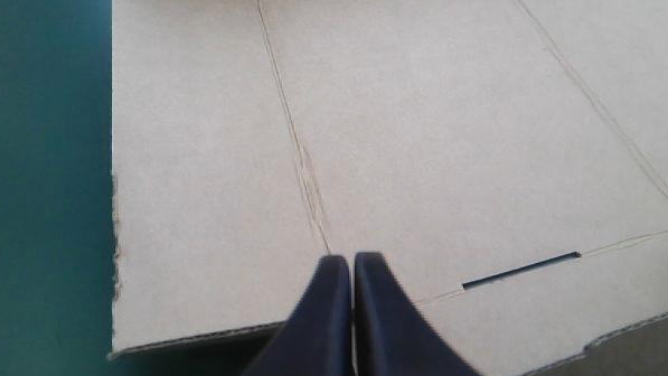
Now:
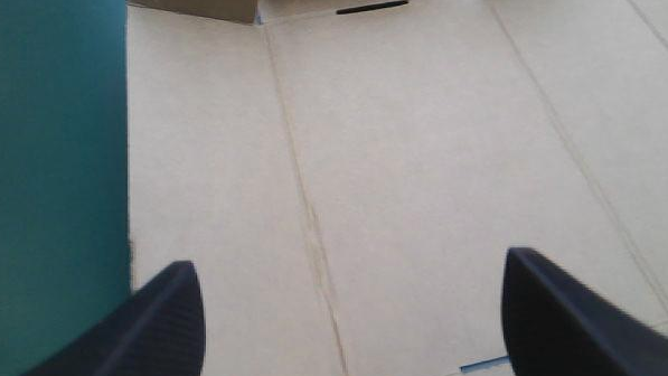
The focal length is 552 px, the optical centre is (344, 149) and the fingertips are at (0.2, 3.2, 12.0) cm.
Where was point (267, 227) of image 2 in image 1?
[257, 164]
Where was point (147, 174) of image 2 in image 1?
[130, 115]
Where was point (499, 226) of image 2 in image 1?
[499, 150]
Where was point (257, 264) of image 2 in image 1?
[247, 197]
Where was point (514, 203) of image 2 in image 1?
[513, 127]
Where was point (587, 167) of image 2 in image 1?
[589, 88]
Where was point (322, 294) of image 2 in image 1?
[315, 225]
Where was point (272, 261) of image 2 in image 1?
[262, 194]
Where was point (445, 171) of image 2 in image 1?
[441, 104]
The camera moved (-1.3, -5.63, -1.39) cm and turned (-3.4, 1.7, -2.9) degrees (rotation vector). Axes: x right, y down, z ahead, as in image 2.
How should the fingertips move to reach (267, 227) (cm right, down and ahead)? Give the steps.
In image 1: (257, 164)
Lens distortion: small
Corrected for the turn = (257, 164) rotated by (3.4, -1.7, 2.9) degrees = (240, 126)
Parallax in y = 126 - 227 = -101 px
Pixels from centre = 126 - 149 = -23 px
Depth = (focal length * move down - pixels from centre * move ahead) / parallax = (552 * (-5.63) - (-23) * (-1.39)) / (-101) = (-3107.76 - 31.97) / (-101) = -3139.73 / (-101) = 31.1 cm
Right of the camera = (x - centre x) * depth / focal length = (267 - 344) * 31.1 / 552 = -4.3 cm
Down from the camera = (y - centre y) * depth / focal length = (227 - 149) * 31.1 / 552 = 4.4 cm
Offset = (right, down, depth) - fingertips = (-4.3, 4.4, 31.1) - (0.2, 3.2, 12.0) = (-4.5, 1.2, 19.1) cm
Would the fingertips close on that exact spot? no
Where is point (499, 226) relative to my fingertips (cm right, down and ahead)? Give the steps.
In image 1: (499, 150)
Lens distortion: small
Corrected for the turn = (499, 150) rotated by (3.4, -1.7, 2.9) degrees = (482, 125)
Parallax in y = 125 - 226 = -101 px
Pixels from centre = 125 - 149 = -24 px
Depth = (focal length * move down - pixels from centre * move ahead) / parallax = (552 * (-5.63) - (-24) * (-1.39)) / (-101) = (-3107.76 - 33.36) / (-101) = -3141.12 / (-101) = 31.1 cm
Right of the camera = (x - centre x) * depth / focal length = (499 - 344) * 31.1 / 552 = 8.7 cm
Down from the camera = (y - centre y) * depth / focal length = (226 - 149) * 31.1 / 552 = 4.3 cm
Offset = (right, down, depth) - fingertips = (8.7, 4.3, 31.1) - (0.2, 3.2, 12.0) = (8.5, 1.1, 19.1) cm
Would the fingertips close on that exact spot? no
